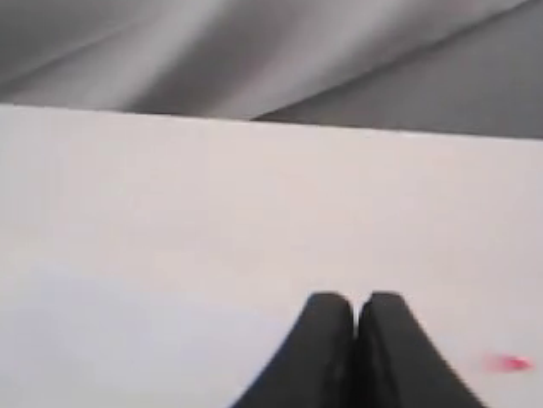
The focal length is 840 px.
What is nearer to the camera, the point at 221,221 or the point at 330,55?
the point at 221,221

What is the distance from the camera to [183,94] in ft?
3.95

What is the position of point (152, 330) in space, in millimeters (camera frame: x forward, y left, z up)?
(568, 77, -83)

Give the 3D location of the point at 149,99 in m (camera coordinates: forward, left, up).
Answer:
(1.217, 0.174, 0.149)

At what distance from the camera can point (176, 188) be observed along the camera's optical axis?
0.76 meters

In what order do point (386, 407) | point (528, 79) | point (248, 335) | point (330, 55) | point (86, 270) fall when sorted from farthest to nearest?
point (330, 55) > point (528, 79) > point (86, 270) > point (248, 335) > point (386, 407)

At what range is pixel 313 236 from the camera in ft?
2.11

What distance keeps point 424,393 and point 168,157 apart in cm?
75.2

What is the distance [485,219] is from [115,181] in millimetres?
354

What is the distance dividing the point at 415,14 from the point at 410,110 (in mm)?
135

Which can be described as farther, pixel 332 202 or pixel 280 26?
pixel 280 26

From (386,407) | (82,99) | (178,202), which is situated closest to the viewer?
(386,407)

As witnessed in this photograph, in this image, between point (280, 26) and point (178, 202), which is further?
point (280, 26)

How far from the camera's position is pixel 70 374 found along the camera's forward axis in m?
0.54

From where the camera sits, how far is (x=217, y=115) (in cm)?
120.7

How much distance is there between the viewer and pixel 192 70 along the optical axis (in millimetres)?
1174

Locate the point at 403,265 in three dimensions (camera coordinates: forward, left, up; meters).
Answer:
(0.586, -0.093, -0.043)

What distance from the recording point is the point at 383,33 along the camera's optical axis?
1025 millimetres

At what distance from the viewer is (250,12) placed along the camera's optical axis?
3.599 ft

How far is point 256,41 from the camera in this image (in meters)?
1.12

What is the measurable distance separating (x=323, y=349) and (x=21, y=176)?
0.79 metres

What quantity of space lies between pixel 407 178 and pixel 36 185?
1.160 ft

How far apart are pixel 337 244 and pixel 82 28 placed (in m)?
0.76
